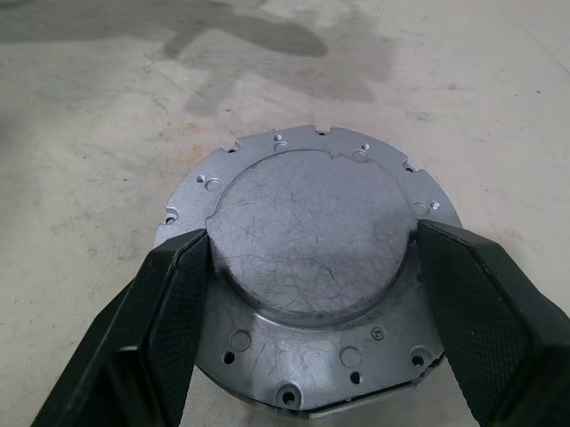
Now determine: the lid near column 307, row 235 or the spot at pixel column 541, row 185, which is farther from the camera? Looking at the lid near column 307, row 235 and the spot at pixel column 541, row 185, the one further back is the spot at pixel column 541, row 185.
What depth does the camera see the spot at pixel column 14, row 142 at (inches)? The estimated depth of the spot at pixel column 14, row 142 from the camera is 6.5 in.
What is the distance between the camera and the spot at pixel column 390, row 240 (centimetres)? The depth of the spot at pixel column 390, row 240 is 9.6 cm.
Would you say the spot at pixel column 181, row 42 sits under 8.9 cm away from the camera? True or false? false
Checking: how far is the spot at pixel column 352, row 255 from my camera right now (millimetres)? Along the camera's viewing axis, the spot at pixel column 352, row 255 is 93 mm out.
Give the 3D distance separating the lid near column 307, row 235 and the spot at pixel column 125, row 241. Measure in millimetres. The distance from the lid near column 307, row 235 to the spot at pixel column 125, row 241 is 82 mm.
